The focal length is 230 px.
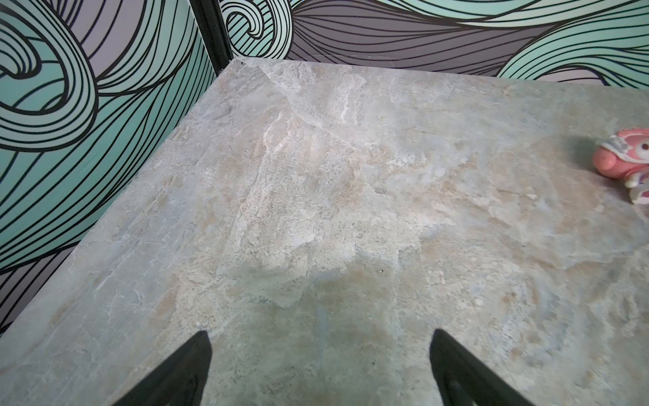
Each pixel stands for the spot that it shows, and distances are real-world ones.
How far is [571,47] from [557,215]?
0.888 feet

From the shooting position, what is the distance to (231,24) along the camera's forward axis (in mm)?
375

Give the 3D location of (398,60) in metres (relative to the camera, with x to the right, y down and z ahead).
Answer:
(0.125, -0.218, 0.359)

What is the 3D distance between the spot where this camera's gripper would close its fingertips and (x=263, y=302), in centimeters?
8.3

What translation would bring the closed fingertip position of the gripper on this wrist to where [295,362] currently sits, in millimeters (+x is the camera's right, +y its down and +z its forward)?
(-15, 40, 50)

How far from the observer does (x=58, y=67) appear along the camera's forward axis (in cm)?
20.7

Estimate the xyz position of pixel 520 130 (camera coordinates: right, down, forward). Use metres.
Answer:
(0.235, -0.085, 0.265)

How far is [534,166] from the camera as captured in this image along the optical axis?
232 mm

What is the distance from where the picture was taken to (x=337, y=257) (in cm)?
18.3

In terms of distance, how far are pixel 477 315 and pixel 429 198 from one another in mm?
96

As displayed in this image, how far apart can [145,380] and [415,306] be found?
0.503 ft

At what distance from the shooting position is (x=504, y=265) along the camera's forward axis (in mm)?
177

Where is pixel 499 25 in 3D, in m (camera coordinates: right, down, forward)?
(0.243, -0.232, 0.308)

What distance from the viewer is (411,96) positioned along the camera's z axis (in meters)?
0.306

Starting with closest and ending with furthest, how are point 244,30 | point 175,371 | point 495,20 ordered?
point 175,371 < point 495,20 < point 244,30

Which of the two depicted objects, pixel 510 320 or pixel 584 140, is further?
pixel 584 140

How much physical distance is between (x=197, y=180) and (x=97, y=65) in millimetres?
154

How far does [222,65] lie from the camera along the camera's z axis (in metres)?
0.406

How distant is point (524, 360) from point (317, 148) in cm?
23.0

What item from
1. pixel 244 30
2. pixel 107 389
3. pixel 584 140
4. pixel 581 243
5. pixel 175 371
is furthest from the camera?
pixel 244 30

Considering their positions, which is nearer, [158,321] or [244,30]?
[158,321]

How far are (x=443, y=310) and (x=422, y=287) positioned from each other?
0.73 inches

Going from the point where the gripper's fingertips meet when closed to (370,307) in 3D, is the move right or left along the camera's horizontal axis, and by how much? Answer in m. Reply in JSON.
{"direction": "right", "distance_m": 0.037}

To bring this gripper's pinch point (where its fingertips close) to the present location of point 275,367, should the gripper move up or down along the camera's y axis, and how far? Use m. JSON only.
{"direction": "down", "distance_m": 0.042}

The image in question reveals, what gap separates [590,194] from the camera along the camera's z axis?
21.2 centimetres

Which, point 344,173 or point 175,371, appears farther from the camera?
point 344,173

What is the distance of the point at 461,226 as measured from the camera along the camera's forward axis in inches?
7.71
